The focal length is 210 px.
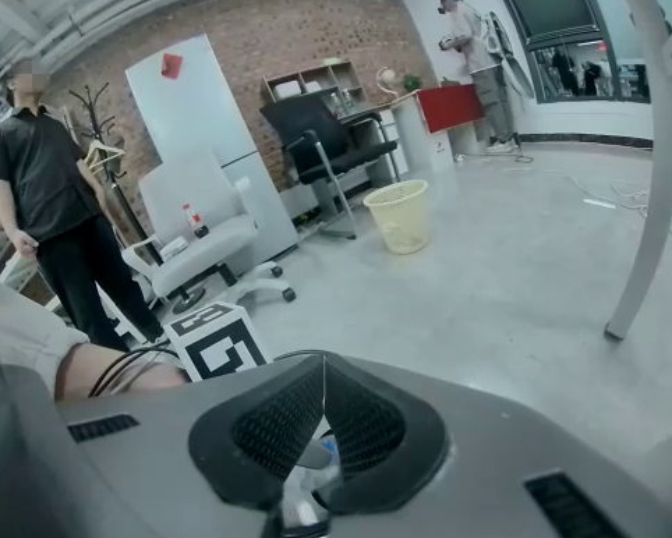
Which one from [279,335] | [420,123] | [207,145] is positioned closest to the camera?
[279,335]

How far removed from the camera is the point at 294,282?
1.031 meters

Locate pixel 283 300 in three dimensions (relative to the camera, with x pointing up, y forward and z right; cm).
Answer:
(-14.3, 92.9, -23.4)

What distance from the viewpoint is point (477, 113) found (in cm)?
161.1

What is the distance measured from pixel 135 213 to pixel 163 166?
875 mm

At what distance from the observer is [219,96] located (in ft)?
2.779

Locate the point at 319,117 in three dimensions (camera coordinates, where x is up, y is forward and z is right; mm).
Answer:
(1022, 1224, -98)

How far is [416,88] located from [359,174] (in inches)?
47.55

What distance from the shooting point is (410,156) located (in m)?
1.795

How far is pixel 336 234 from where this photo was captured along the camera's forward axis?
1.295 m

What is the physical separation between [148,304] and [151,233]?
1.929 feet

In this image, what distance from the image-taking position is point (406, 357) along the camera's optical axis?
1.654 ft

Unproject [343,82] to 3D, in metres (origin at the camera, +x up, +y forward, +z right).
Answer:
(1.745, 1.572, 0.096)

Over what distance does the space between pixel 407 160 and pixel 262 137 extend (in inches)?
53.49

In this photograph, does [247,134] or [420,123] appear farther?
[420,123]

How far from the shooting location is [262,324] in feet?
2.744

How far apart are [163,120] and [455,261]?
60.88 inches

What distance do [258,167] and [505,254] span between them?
4.105 feet

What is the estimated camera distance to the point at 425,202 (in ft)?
2.505

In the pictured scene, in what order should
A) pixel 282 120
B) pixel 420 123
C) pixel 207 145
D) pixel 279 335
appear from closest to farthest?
1. pixel 279 335
2. pixel 207 145
3. pixel 282 120
4. pixel 420 123

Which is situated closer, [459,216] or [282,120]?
[459,216]

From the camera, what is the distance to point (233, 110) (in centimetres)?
91.1

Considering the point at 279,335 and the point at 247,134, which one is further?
the point at 247,134
